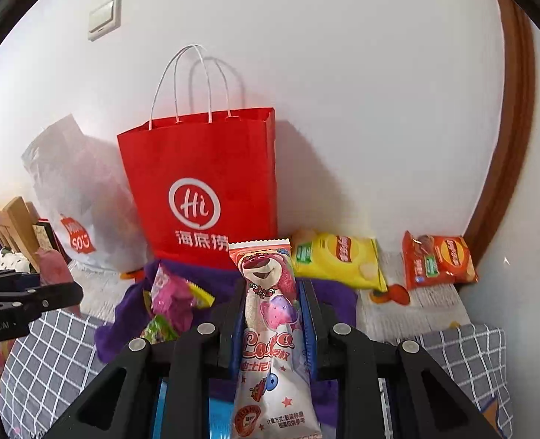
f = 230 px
depth at the surface at (374, 325):
30.2 cm
est. distance the surface at (374, 325) to the surface at (229, 342):
31.3 cm
the surface at (339, 267) vs the surface at (204, 171) nearer:
The surface at (204, 171)
3D dist the surface at (224, 373) to the surface at (339, 267):
33.0 cm
the surface at (436, 272) vs the surface at (224, 373) farther:
The surface at (436, 272)
more distant of the surface at (122, 127) / the surface at (229, 342):
The surface at (122, 127)
